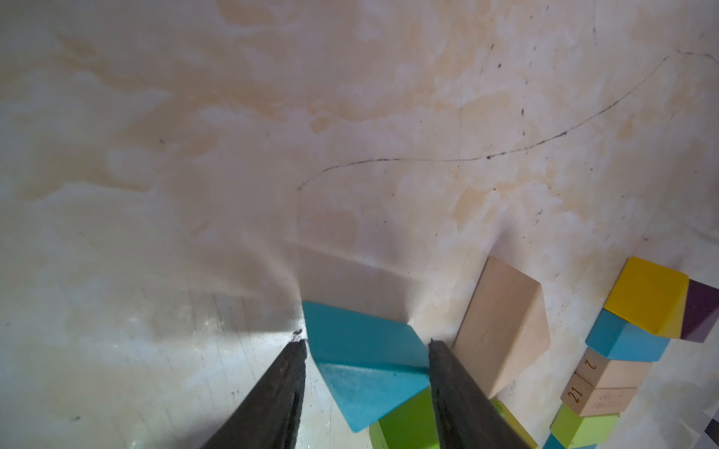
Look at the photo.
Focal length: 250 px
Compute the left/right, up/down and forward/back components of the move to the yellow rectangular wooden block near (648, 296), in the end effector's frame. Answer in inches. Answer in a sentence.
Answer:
It's 7.7 inches right, 1.4 inches down and 2.6 inches forward in the gripper's frame.
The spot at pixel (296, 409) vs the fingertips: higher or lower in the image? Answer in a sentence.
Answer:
In the image, the spot at pixel (296, 409) appears lower than the fingertips.
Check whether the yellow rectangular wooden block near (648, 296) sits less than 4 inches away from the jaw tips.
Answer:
no
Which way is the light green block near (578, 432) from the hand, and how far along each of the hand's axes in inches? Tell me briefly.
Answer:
You'd move 6.7 inches right, 5.7 inches down and 1.6 inches forward.
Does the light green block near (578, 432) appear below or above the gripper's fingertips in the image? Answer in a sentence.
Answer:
In the image, the light green block near (578, 432) is below the gripper's fingertips.
